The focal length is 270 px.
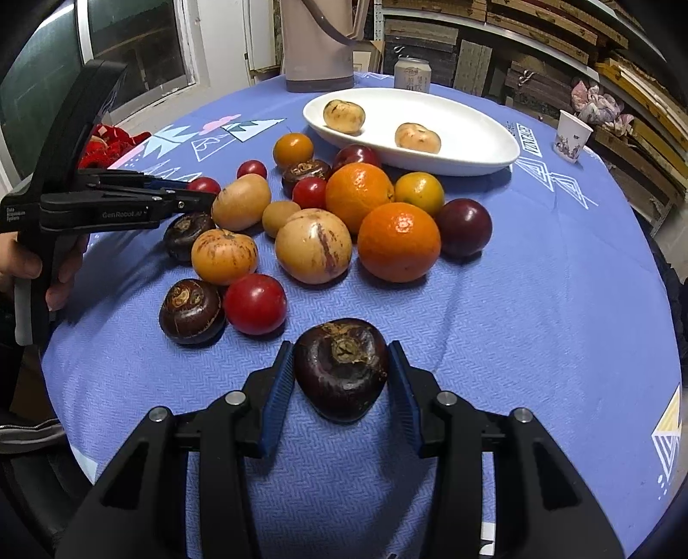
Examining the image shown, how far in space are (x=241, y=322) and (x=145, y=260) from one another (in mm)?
127

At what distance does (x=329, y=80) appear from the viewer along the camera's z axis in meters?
0.43

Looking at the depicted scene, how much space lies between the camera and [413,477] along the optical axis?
8.9 centimetres

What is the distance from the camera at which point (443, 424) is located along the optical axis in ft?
0.22

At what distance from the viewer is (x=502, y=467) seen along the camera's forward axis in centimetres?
5.3

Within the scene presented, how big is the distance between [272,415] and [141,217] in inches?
5.13

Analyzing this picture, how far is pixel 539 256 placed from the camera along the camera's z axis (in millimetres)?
167

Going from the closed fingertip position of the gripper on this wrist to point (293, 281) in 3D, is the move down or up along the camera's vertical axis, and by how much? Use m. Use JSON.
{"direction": "up", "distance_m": 0.038}

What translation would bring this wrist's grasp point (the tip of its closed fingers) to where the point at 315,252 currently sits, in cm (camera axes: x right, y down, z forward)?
(-1.3, -5.2, 0.6)

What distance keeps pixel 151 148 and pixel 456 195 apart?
470 mm

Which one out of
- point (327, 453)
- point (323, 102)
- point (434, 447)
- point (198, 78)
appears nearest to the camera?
point (434, 447)

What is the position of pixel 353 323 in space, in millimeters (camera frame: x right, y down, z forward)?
(6, 18, 118)

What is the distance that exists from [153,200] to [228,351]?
98mm

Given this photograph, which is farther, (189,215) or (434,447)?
(189,215)

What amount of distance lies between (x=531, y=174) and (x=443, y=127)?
0.444 ft

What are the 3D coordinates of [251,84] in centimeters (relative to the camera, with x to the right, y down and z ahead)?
(-54.5, -122.4, 121.7)

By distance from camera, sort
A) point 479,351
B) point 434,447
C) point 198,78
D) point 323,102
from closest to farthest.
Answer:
point 434,447, point 479,351, point 323,102, point 198,78

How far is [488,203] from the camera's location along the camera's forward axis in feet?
0.67

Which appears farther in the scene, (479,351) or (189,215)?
(189,215)

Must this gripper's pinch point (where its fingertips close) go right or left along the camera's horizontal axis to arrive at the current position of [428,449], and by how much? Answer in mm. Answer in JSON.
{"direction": "right", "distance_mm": 24}

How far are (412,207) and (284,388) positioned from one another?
0.354ft

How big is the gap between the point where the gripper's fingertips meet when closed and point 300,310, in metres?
0.04

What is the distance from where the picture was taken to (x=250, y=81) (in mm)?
1197

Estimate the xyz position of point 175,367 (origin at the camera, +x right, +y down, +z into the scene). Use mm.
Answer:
(-92, 47, 122)

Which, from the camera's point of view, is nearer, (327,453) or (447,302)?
(327,453)

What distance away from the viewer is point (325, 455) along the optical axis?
0.10 meters

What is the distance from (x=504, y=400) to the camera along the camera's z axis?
0.353 ft
